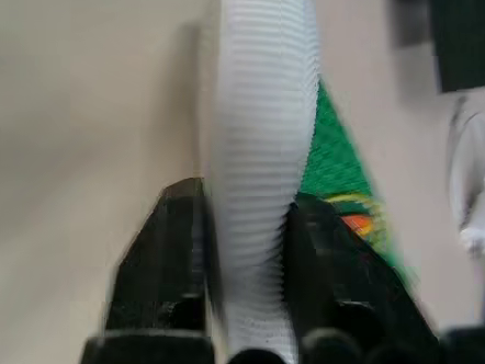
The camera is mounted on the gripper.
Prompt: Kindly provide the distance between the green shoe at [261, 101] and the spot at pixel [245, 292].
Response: about 37 mm

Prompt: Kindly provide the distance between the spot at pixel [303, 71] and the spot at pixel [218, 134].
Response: about 20 mm

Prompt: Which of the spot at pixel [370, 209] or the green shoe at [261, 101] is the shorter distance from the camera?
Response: the green shoe at [261, 101]

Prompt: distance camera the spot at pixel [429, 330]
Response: about 68 mm

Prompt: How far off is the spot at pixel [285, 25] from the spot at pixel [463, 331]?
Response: about 58 mm

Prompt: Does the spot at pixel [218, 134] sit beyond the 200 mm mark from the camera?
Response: nope

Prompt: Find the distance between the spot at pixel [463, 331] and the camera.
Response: about 62 mm

